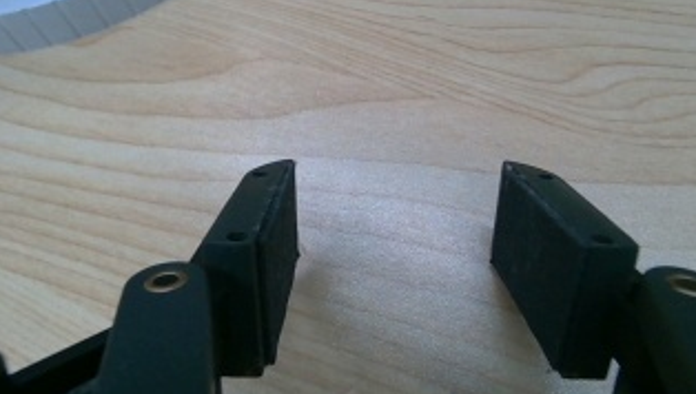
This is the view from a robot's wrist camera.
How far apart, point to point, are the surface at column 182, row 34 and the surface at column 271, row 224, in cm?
About 11.1 centimeters
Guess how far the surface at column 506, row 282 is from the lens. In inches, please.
About 4.1 inches
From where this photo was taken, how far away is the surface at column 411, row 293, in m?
About 0.108 meters
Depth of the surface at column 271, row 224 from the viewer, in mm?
About 77 millimeters
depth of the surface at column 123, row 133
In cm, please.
About 14.2 centimeters
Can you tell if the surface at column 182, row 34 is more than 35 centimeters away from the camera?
No
